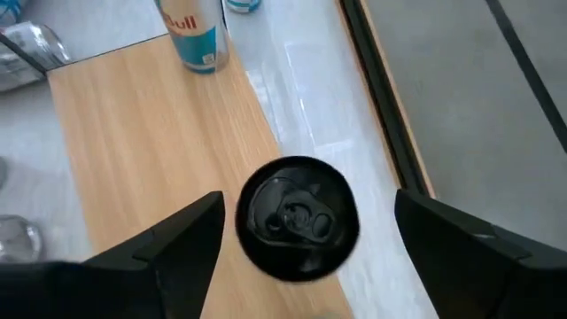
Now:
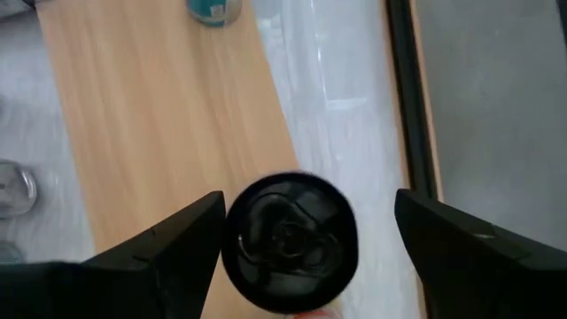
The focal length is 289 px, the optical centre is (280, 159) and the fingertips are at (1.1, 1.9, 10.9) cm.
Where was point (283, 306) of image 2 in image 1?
[297, 277]
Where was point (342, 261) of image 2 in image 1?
[345, 231]
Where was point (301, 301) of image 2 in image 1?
[311, 275]
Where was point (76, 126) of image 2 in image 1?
[84, 177]
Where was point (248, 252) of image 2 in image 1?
[258, 233]
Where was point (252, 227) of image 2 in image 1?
[259, 210]
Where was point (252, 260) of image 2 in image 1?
[262, 240]
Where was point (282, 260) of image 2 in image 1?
[289, 237]
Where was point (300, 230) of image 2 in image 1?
[304, 208]
